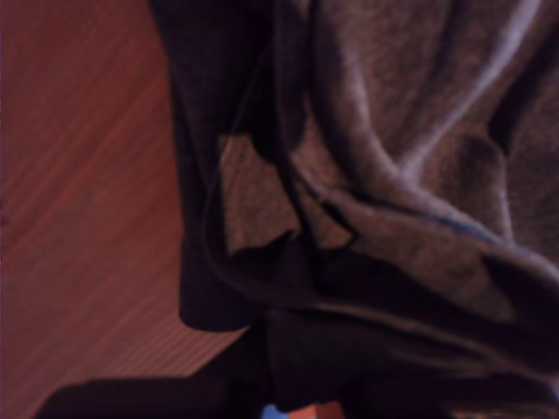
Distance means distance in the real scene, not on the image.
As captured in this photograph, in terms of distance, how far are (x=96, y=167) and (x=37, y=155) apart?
15mm

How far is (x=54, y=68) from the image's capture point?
9.7 cm

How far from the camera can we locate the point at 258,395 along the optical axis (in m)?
0.075

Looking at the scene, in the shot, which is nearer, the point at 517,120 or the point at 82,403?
the point at 82,403

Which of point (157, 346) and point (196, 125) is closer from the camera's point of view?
point (196, 125)

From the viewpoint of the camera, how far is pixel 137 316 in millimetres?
143

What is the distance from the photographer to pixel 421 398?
5.3cm

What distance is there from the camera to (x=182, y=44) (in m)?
0.096

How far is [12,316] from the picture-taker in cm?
14.0

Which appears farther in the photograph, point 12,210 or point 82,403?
point 12,210

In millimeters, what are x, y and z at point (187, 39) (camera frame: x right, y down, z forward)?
(-25, -43, 96)

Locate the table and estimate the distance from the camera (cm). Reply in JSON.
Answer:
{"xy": [79, 175], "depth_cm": 11.3}

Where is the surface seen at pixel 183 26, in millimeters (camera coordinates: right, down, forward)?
(-25, -45, 94)

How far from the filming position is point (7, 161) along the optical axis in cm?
10.9

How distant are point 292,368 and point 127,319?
80 millimetres

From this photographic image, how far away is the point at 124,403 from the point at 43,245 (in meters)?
0.091

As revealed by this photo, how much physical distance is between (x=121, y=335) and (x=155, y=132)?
8.3 centimetres

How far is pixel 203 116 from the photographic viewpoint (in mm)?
104

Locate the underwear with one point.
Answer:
[402,175]
